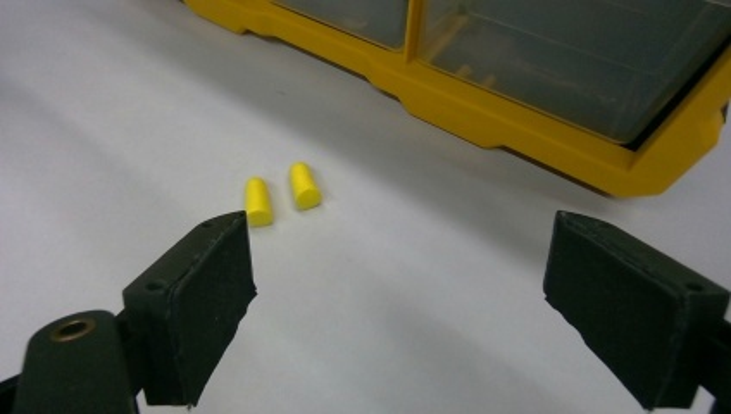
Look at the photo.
farther of point 485,45 and point 240,123:
point 240,123
point 357,150 depth (from camera):
198 millimeters
point 433,357 distance to camera:
137 millimeters
depth reading for point 249,311:
147 millimeters
nearer to lens (point 593,173 / point 493,385):
point 493,385
